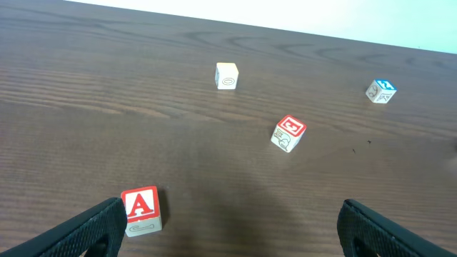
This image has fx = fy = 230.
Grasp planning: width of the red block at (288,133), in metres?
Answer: 0.033 m
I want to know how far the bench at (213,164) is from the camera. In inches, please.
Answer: 10.7 in
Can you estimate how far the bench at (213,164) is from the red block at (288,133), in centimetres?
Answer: 9.8 cm
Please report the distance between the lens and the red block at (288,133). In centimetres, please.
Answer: 28.3 cm
